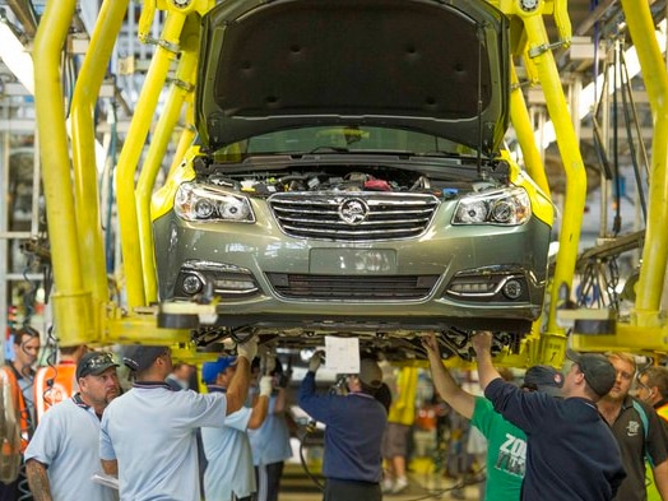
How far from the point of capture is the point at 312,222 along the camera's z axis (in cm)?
576

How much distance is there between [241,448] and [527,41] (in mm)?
3810

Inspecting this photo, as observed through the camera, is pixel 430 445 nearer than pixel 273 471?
No

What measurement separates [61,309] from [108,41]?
1098 mm

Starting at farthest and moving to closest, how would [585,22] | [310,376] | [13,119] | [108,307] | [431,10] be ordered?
[13,119]
[585,22]
[310,376]
[431,10]
[108,307]

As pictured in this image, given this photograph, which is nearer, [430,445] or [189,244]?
[189,244]

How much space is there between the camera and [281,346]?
8256mm

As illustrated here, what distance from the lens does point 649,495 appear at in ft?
26.0

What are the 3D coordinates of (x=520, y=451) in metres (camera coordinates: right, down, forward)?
(0.89, 0.97, 6.61)

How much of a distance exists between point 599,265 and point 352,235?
5661 millimetres

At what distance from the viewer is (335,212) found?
5.78m

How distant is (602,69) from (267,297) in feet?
25.0

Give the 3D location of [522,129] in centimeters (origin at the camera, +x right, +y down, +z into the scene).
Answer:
(105, -68, 769)

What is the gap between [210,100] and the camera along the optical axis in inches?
260

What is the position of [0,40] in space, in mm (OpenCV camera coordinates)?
(-2431, -1534, 10031)

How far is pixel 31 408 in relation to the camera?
33.1 feet

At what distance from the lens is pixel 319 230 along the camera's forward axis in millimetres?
5761

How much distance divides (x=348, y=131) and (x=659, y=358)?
3067 mm

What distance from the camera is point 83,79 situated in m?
5.20

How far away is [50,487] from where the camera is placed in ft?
22.1

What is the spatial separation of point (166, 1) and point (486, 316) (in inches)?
77.7

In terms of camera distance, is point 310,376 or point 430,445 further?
point 430,445

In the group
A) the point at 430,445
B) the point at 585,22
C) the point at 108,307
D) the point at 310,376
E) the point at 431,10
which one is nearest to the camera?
the point at 108,307
